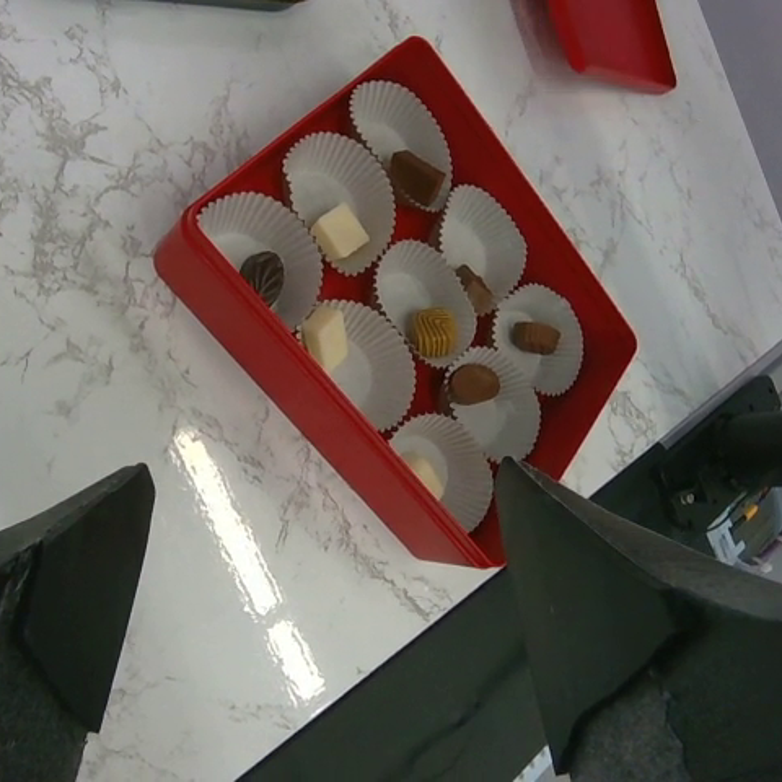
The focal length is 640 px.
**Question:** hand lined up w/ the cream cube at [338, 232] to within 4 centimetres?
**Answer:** no

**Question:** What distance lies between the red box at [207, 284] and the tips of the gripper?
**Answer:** 18.4 centimetres

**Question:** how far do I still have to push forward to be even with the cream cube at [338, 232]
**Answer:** 23.0 centimetres

